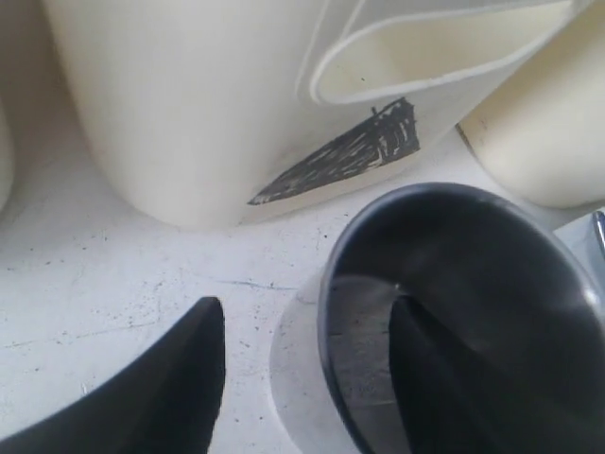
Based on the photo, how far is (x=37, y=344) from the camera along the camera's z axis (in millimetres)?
155

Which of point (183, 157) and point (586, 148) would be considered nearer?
point (183, 157)

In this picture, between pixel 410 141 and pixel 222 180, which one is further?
pixel 410 141

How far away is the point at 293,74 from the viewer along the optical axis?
0.315 feet

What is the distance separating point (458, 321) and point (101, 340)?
0.130 metres

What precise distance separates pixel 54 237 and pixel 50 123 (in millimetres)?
50

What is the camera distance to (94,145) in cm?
16.5

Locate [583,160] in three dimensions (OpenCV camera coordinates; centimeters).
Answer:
(12.5, -2.0, 20.9)

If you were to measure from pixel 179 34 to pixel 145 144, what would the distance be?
0.050m

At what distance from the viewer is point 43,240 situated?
17.0 centimetres

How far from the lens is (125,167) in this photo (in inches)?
6.02

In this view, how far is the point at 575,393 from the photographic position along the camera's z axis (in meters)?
0.129

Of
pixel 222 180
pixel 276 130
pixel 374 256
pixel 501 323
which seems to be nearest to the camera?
pixel 276 130

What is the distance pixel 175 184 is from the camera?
146 millimetres

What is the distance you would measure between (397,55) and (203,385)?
0.671ft

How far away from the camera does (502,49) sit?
146 mm

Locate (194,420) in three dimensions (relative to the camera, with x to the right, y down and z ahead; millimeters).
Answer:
(-21, 42, 92)
